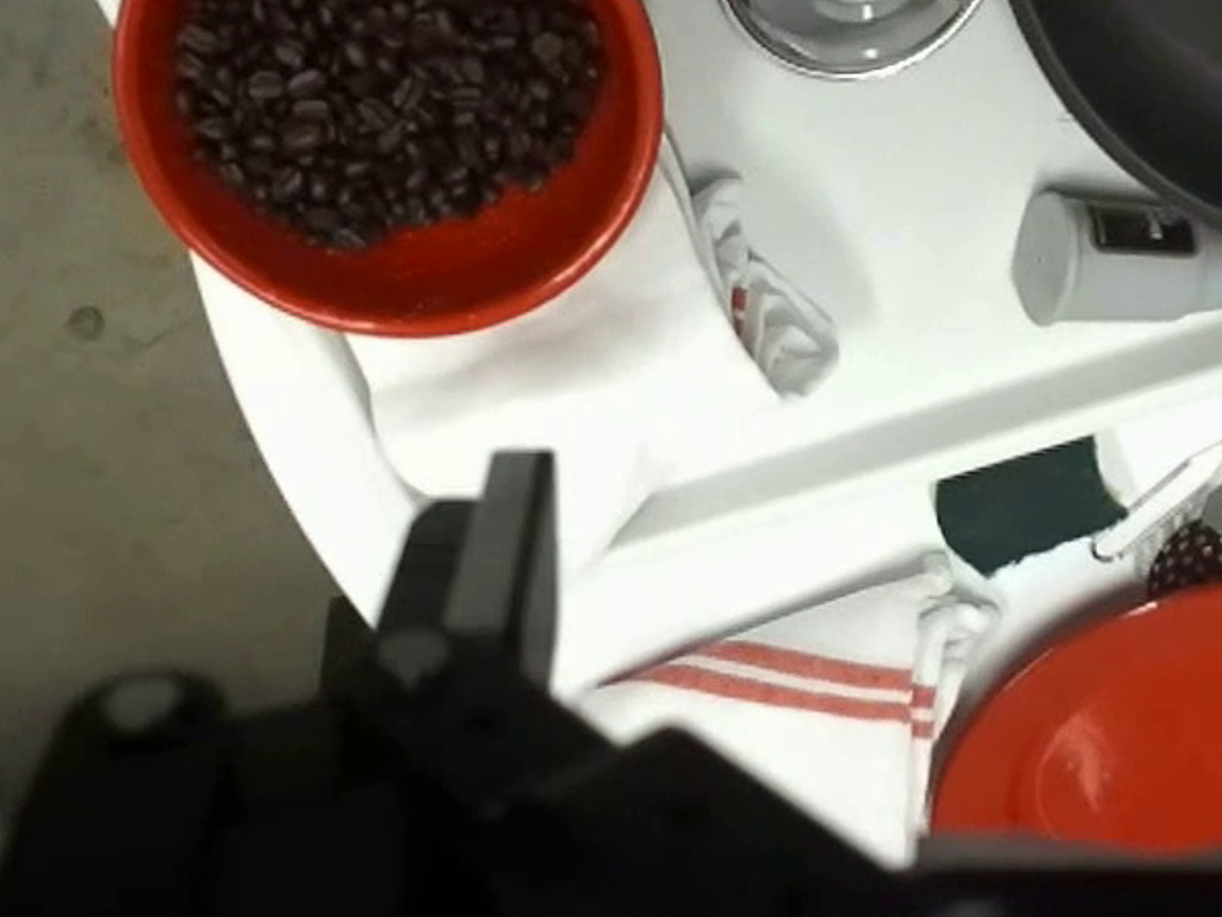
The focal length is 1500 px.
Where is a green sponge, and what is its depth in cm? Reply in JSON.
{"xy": [1024, 505], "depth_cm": 57.2}
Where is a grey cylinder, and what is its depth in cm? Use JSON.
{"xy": [1126, 259], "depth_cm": 49.8}
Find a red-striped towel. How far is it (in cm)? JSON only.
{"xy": [788, 682], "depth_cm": 61.4}
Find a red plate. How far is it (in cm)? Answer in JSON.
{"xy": [1208, 723], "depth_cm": 64.2}
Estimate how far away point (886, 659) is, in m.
0.608
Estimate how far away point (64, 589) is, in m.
1.554
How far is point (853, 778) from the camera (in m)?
0.637
